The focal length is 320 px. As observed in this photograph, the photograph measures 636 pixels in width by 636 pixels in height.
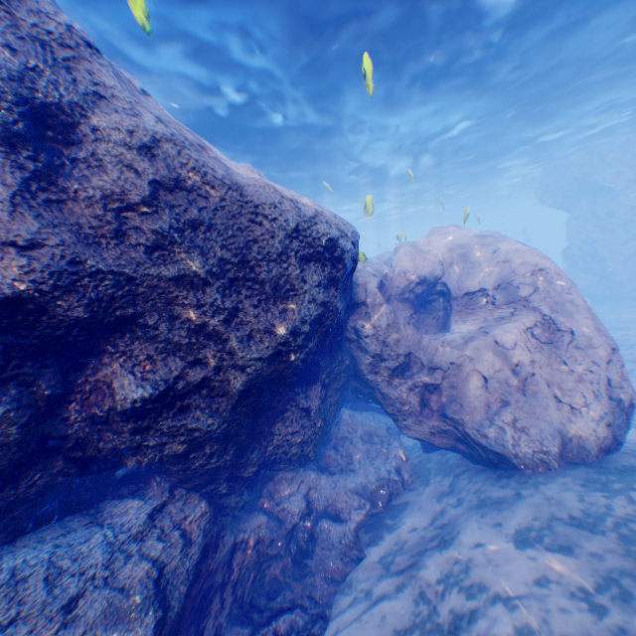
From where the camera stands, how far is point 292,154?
16.8 meters

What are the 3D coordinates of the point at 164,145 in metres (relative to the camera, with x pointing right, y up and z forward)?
(-1.85, 2.08, 3.84)

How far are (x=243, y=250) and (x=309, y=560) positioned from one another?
6.21m

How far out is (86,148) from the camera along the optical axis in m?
3.54

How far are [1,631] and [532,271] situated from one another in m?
10.6

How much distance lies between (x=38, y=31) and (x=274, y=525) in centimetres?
818

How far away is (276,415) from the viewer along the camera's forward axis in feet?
19.2

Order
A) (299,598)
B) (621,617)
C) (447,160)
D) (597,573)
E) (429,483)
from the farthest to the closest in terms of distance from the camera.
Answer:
(447,160)
(429,483)
(299,598)
(597,573)
(621,617)

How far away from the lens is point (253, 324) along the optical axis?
4.42 meters

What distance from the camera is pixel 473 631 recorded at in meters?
3.65

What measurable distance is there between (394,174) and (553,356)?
2004 cm

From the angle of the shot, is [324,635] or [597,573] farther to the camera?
[324,635]

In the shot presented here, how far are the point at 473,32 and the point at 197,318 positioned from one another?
12.7 m

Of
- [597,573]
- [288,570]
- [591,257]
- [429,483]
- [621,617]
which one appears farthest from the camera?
[591,257]

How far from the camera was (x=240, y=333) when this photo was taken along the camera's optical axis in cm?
434

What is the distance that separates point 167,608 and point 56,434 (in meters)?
2.58

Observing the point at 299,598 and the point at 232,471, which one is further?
the point at 299,598

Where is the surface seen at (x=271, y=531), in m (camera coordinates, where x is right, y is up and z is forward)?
(-0.93, -4.29, 6.40)

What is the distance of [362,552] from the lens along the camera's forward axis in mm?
6312

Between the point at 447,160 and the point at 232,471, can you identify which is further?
the point at 447,160

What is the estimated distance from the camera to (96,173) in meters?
3.52

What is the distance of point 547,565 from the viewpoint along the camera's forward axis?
3998 mm

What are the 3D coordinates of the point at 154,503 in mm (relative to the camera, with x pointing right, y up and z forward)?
(-2384, -2702, 4637)
